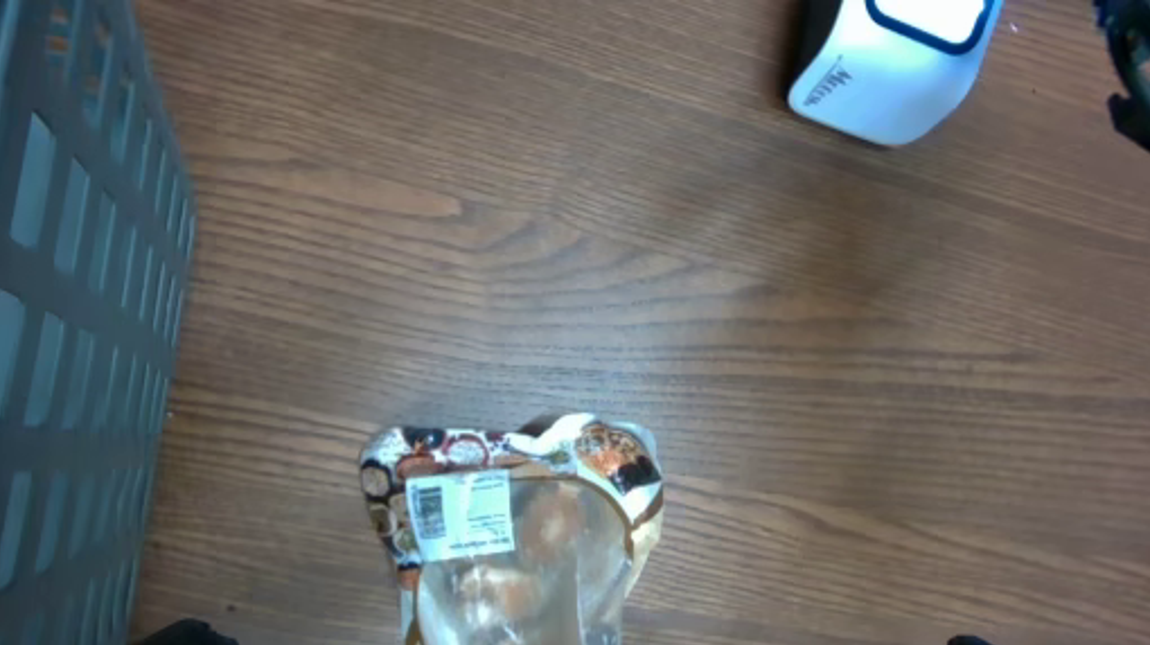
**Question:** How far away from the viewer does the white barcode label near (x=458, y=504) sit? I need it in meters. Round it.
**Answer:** ~0.34 metres

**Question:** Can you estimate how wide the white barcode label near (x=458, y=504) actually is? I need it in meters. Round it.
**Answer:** ~0.05 metres

